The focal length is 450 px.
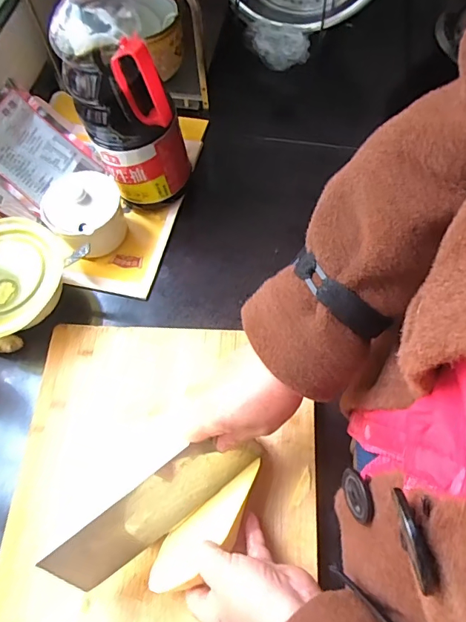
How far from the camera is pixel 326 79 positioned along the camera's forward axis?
874 millimetres

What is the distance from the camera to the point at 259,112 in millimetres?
853

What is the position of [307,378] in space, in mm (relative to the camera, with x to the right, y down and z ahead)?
(54, 48, 323)

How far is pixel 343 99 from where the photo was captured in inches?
34.66

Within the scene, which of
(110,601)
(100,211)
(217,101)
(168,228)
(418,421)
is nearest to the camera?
(418,421)

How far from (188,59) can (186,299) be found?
41.1 cm

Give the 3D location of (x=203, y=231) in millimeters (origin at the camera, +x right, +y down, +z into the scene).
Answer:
(-42, -113, 643)

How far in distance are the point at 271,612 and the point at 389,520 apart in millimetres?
115

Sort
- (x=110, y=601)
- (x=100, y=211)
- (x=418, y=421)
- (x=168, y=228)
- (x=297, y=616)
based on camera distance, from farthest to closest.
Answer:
1. (x=168, y=228)
2. (x=100, y=211)
3. (x=110, y=601)
4. (x=297, y=616)
5. (x=418, y=421)

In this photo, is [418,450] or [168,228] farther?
[168,228]

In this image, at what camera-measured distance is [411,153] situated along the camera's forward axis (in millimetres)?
267

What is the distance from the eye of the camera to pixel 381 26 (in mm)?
865

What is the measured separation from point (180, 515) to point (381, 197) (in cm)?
33.8

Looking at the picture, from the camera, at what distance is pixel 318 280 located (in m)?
0.326

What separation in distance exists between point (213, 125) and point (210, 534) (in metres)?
0.590

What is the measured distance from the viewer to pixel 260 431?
364mm

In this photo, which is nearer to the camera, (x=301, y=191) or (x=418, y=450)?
(x=418, y=450)

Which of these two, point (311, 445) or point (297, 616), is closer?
point (297, 616)

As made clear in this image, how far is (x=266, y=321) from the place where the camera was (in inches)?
13.10

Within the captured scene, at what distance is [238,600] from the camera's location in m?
0.341

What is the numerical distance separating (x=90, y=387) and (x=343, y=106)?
718mm

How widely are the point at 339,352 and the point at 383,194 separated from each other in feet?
0.362

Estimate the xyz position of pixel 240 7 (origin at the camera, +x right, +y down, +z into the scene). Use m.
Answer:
(0.012, -0.531, 0.786)
